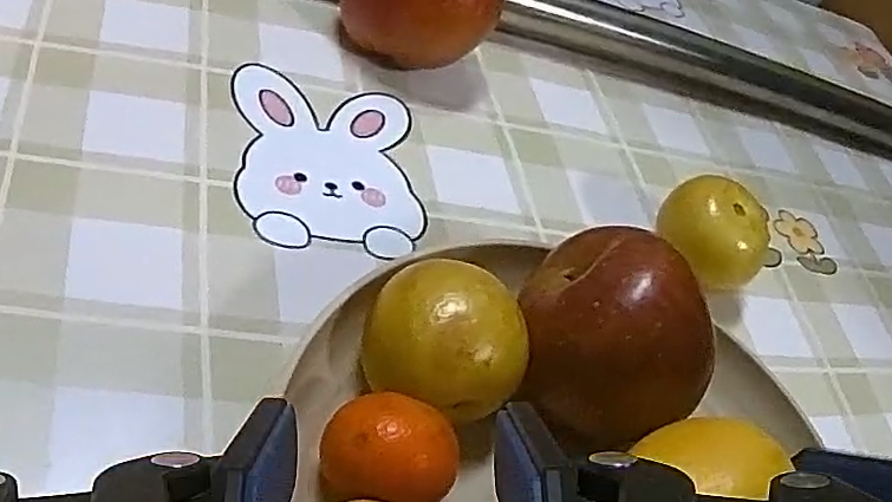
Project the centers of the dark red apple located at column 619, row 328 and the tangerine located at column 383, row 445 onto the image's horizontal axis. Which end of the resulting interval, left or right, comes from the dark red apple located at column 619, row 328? right
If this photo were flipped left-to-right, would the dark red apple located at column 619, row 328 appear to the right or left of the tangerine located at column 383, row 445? left
